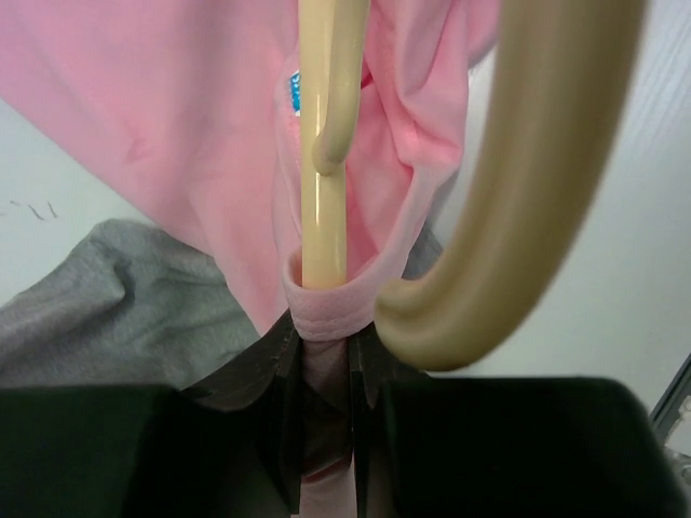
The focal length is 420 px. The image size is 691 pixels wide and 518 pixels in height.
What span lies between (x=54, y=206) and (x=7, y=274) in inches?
3.56

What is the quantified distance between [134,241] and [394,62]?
0.22 meters

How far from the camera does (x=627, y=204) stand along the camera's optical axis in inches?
9.72

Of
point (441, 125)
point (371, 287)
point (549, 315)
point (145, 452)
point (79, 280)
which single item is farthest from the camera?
point (79, 280)

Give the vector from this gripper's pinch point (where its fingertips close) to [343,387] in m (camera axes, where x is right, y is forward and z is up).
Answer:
(0.005, -0.035, -0.016)

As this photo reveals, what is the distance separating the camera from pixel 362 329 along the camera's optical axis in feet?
0.37

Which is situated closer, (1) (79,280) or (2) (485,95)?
(2) (485,95)

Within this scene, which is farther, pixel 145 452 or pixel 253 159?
pixel 253 159

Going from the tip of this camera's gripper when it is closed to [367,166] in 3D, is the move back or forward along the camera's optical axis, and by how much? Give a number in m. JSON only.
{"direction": "forward", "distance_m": 0.090}

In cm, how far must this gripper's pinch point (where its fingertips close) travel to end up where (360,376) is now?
6.7

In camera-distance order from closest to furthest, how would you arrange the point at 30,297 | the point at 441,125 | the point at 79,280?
1. the point at 441,125
2. the point at 30,297
3. the point at 79,280

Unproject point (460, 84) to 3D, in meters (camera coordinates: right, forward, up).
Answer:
(0.062, 0.237, 0.098)

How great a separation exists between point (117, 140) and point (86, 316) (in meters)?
0.13

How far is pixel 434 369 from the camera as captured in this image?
87mm

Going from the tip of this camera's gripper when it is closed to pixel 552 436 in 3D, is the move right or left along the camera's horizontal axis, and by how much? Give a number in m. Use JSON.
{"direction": "right", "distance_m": 0.022}

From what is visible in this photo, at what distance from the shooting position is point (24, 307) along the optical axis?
0.28 m

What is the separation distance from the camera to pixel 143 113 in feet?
0.97

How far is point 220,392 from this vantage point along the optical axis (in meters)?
0.07

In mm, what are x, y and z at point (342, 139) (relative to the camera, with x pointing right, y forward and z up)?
(-2, 109, 31)

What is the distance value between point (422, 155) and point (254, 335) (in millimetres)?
177

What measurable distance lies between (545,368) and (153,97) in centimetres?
32.7

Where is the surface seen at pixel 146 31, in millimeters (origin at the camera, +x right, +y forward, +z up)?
(-136, 279, 152)

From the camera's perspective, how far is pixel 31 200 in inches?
13.38

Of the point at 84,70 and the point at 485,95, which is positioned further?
the point at 84,70

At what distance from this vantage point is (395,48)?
0.724 ft

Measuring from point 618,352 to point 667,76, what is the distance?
0.542ft

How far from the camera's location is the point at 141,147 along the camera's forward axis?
304mm
